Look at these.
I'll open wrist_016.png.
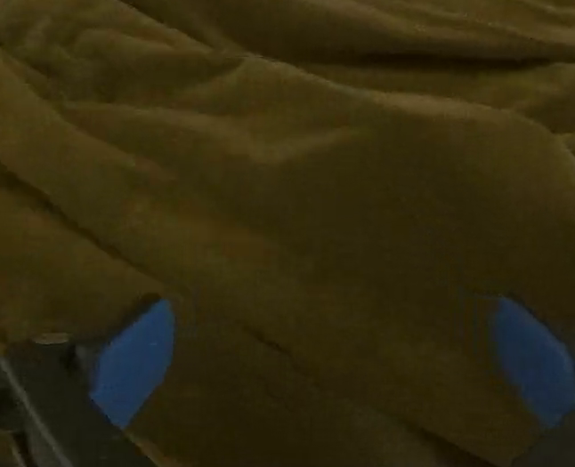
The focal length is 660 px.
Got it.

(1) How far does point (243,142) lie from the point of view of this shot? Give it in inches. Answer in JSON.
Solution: {"value_in": 8.0}
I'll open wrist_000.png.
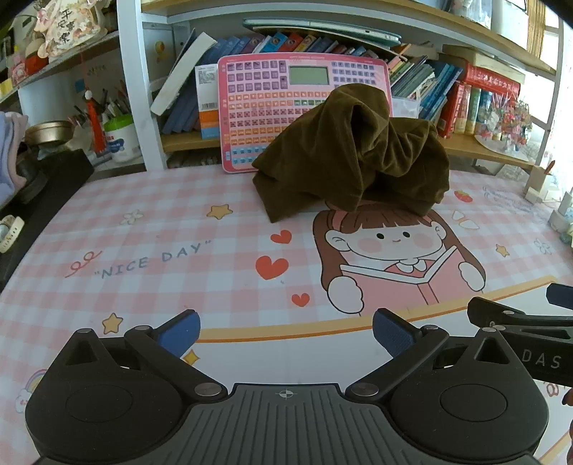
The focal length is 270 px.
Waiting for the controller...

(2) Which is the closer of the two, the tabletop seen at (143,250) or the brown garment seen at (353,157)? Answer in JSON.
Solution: {"value": "brown garment"}
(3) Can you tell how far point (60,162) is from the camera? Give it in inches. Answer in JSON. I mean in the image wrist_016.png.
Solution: {"value_in": 7.9}
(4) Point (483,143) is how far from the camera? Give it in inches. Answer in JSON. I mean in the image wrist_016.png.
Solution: {"value_in": 7.5}
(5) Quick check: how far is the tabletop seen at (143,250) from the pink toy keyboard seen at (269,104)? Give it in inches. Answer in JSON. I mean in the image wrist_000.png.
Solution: {"value_in": 11.8}
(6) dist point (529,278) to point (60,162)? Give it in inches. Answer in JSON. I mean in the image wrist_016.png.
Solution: {"value_in": 5.7}
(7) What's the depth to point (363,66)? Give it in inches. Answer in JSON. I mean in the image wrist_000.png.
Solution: {"value_in": 15.5}
